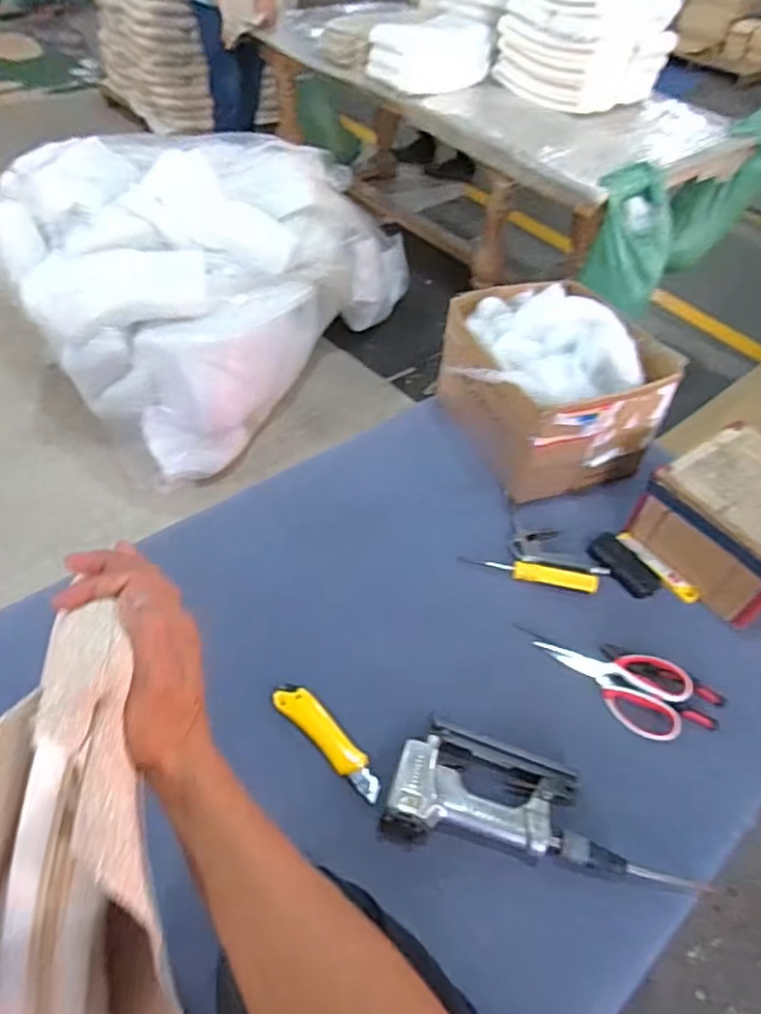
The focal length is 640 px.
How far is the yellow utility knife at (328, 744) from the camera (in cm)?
73.8
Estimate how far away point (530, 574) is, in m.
0.896
